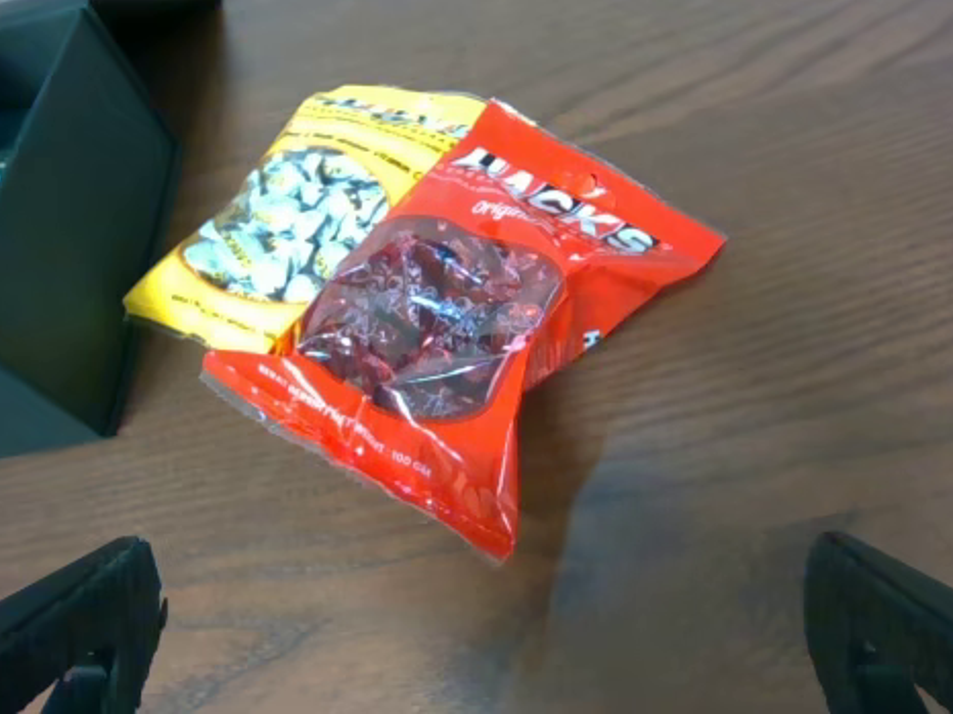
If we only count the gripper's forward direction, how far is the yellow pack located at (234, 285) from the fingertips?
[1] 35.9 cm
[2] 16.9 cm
2
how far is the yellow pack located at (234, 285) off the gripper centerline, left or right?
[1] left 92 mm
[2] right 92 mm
1
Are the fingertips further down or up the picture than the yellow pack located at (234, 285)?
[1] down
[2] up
1
